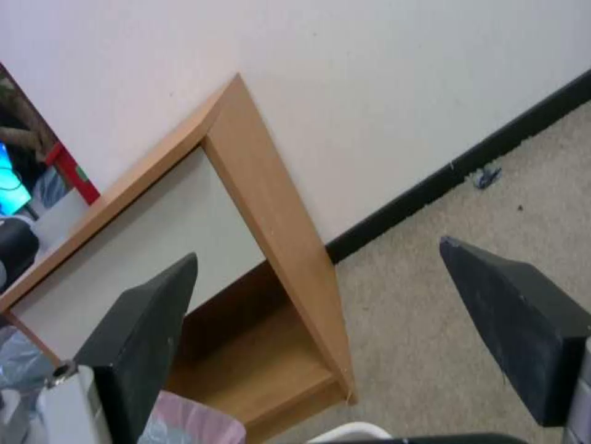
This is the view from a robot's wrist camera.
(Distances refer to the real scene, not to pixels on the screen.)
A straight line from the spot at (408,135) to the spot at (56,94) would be 827 millimeters long.
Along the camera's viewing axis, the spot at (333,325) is 594 millimeters out.
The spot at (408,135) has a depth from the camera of 752 millimeters.
